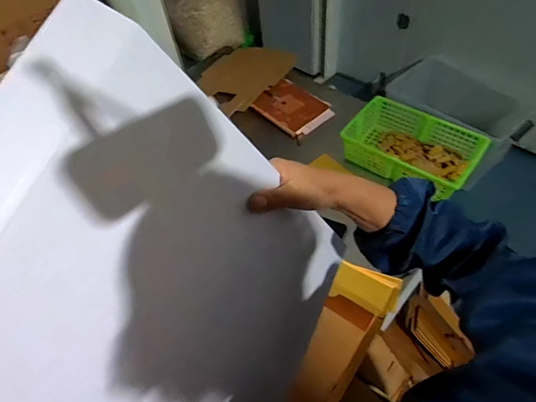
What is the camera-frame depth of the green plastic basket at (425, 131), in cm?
100.6
